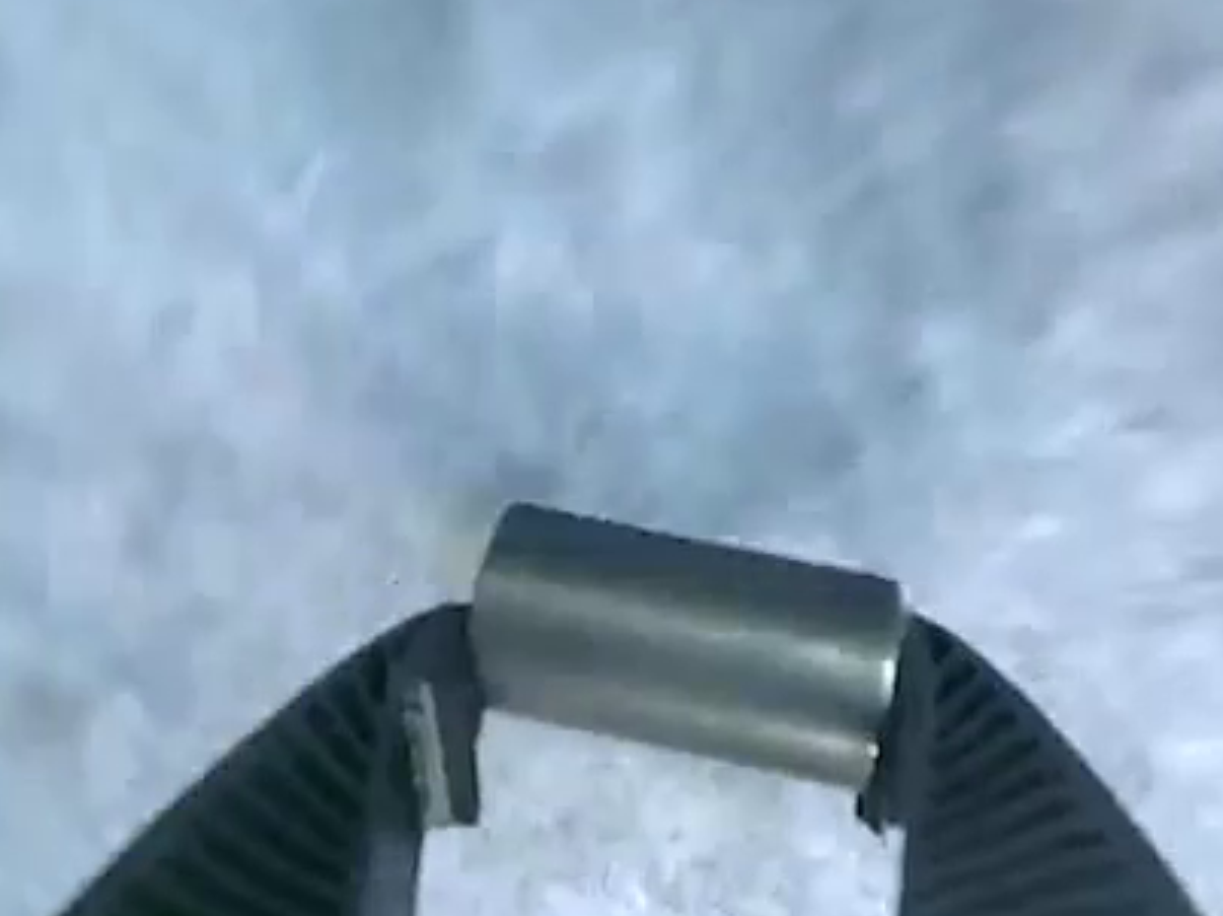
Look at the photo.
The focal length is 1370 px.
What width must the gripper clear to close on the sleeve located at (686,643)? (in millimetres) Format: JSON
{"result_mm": 18}
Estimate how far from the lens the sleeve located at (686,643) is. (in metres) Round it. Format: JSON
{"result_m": 0.11}
